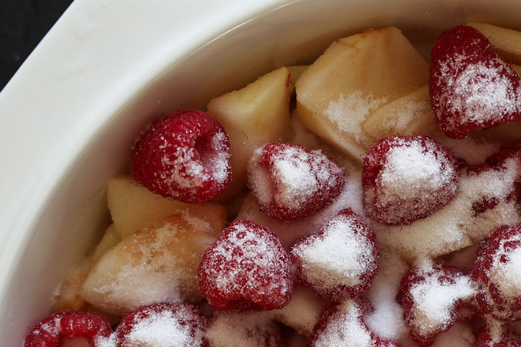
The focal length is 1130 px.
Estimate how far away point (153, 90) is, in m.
0.220
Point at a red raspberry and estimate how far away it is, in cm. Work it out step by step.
Pixel: (471, 84)
Opposite edges: (443, 32), (495, 124)
Size in pixels = √((495 − 443)² + (124 − 32)²) = 106 px
Actual size ≈ 2.1 cm
Depth = focal length × actual size ÷ size in pixels = 1130 × 2.1 ÷ 106 = 22.4 cm
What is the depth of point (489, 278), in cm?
22.5
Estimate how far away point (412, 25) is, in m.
0.233
